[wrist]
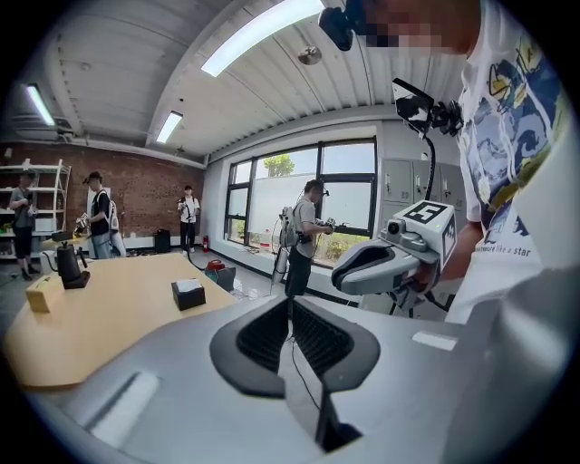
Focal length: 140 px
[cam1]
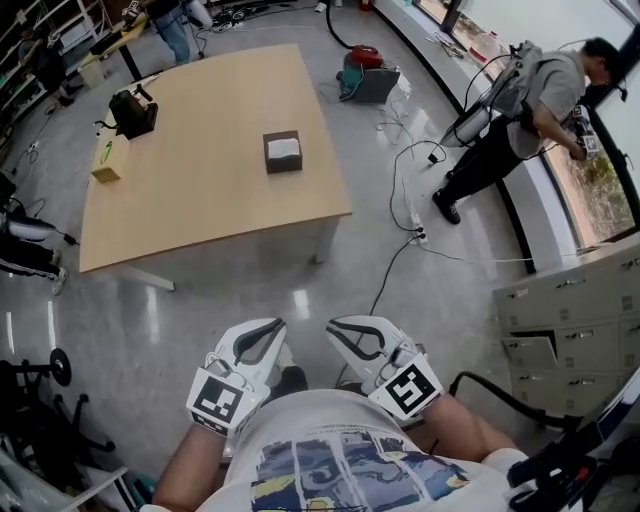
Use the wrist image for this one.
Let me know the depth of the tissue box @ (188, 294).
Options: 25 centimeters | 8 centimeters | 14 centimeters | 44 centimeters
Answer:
44 centimeters
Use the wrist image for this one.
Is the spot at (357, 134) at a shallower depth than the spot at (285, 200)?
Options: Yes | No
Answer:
Yes
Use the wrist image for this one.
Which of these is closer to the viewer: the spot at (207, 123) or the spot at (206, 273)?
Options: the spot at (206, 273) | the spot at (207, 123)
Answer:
the spot at (206, 273)
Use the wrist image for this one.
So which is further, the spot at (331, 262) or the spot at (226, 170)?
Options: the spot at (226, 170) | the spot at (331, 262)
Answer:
the spot at (226, 170)
